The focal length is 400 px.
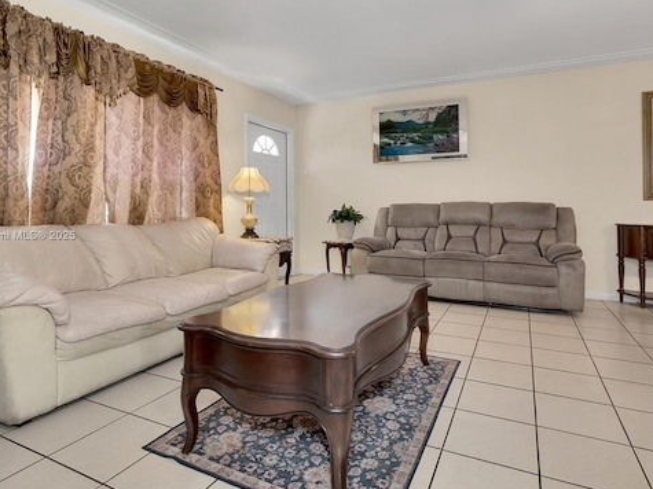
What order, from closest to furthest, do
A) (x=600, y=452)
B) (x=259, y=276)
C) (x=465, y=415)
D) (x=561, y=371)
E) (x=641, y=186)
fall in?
(x=600, y=452), (x=465, y=415), (x=561, y=371), (x=259, y=276), (x=641, y=186)

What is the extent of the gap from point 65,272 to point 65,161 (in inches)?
34.5

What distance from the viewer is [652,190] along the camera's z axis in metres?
3.94

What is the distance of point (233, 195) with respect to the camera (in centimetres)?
456

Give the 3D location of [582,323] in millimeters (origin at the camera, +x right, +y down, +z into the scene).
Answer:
(2157, 665, 3346)

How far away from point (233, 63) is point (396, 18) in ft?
6.05

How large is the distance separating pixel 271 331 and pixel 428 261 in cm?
291

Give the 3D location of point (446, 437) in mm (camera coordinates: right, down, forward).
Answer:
(512, 822, 1722)

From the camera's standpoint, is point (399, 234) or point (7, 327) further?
point (399, 234)

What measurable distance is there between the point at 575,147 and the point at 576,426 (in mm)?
3482

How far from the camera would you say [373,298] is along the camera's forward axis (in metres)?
2.03

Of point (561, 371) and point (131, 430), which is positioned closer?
point (131, 430)

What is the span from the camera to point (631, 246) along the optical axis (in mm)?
3761

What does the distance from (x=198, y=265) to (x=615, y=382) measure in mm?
3022

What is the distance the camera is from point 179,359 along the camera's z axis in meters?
2.74

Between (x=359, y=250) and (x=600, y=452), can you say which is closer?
(x=600, y=452)

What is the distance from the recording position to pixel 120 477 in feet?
4.97

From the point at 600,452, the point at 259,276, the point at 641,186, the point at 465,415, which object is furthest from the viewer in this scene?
the point at 641,186

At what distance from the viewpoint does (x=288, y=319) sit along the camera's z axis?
1.68 meters

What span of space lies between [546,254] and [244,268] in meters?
2.79

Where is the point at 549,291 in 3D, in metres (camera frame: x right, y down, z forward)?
(2.02, 0.43, 3.60)

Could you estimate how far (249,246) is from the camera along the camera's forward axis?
350 centimetres

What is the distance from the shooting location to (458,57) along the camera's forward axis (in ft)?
13.3
